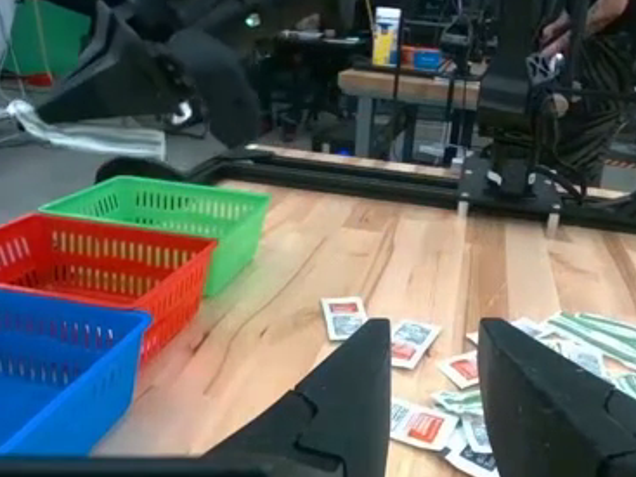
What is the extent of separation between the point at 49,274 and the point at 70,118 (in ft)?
0.52

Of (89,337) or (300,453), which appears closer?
(300,453)

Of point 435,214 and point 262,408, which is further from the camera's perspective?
point 435,214

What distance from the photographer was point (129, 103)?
13.13 inches

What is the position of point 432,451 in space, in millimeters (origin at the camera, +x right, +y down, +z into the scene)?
(63, 116, 298)

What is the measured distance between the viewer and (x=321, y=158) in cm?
85.4

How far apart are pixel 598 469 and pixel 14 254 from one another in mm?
447

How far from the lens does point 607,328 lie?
0.42m

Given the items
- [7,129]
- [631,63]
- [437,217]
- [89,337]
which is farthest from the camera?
[7,129]

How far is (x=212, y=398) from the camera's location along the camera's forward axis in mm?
342

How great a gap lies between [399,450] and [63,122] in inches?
10.64

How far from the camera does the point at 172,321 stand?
0.39 m

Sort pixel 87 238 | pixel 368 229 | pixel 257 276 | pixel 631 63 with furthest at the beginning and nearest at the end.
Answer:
pixel 631 63, pixel 368 229, pixel 257 276, pixel 87 238

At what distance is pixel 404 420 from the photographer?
1.051 feet

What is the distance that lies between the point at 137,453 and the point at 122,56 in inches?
8.37

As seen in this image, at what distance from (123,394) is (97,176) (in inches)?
15.04

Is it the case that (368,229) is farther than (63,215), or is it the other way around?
(368,229)

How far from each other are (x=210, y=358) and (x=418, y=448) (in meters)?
0.15

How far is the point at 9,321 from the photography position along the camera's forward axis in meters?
0.34

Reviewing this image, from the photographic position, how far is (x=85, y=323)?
0.33 metres

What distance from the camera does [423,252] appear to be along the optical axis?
55.1 cm

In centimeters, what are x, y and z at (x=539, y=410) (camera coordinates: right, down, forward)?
(3.0, 2.3, 7.1)

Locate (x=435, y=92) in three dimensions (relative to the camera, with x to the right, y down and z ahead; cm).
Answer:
(39.0, -47.8, 182.0)
